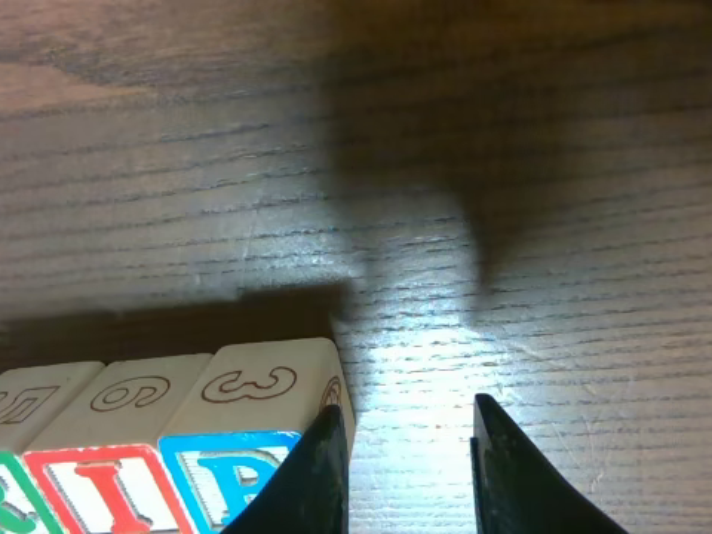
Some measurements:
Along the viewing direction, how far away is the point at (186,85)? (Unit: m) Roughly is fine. About 0.10 metres
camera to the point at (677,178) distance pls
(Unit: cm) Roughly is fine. About 9 centimetres
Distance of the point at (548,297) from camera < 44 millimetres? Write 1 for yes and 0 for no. 0
